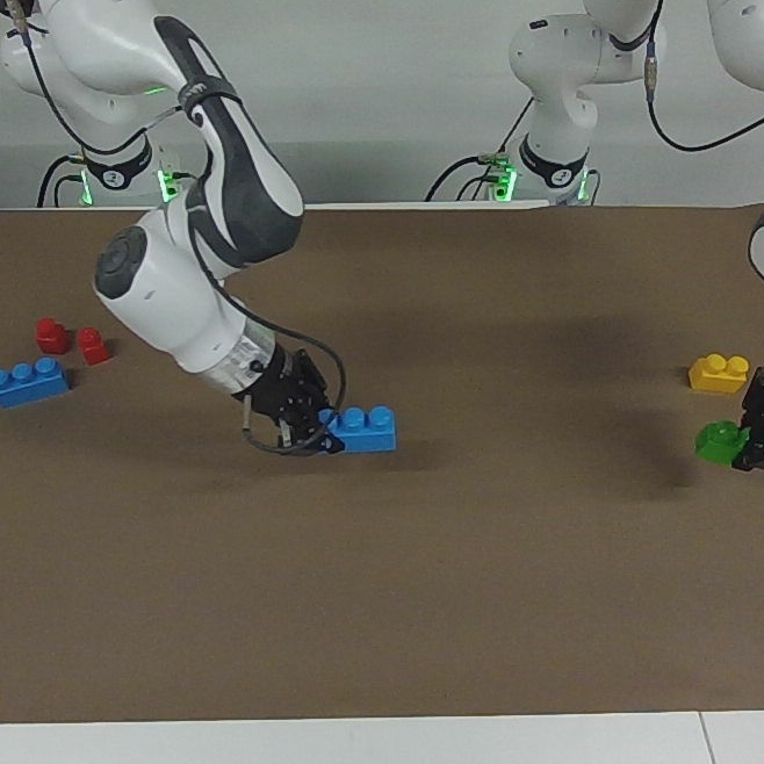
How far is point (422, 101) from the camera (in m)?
1.822
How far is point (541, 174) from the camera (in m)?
1.323
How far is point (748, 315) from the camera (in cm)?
112.1
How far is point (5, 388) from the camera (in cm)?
97.9
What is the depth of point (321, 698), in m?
0.792
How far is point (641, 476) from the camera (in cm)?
95.3
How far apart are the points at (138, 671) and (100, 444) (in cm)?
30.3
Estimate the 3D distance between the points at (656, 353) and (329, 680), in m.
0.666
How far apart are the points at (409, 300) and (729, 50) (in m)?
0.540
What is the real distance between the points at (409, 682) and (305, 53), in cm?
140.3
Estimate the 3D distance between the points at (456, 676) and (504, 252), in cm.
67.4
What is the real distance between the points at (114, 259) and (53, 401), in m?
0.456
